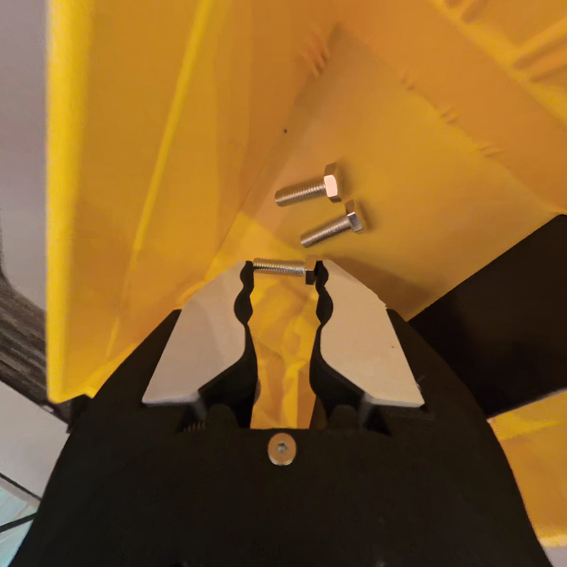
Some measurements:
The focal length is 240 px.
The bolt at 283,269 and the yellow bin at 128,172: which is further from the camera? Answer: The bolt
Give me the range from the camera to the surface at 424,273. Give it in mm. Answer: 139 millimetres
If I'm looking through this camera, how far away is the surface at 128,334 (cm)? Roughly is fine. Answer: 14 centimetres
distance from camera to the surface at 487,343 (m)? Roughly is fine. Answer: 0.10 metres
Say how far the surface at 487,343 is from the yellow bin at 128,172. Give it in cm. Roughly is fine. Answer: 14 centimetres
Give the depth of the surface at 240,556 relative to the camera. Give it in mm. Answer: 37 millimetres
